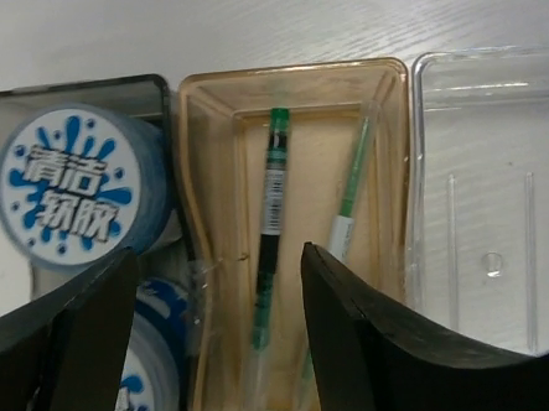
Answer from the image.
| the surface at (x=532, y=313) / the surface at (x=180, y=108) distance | 17.4 cm. |
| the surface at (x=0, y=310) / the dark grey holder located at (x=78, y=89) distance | 15.2 cm. |
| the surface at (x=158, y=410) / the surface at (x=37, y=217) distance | 8.3 cm. |
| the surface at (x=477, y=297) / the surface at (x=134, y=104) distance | 16.8 cm. |
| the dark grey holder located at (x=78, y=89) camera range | 17.7 cm. |
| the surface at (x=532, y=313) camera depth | 22.2 cm. |
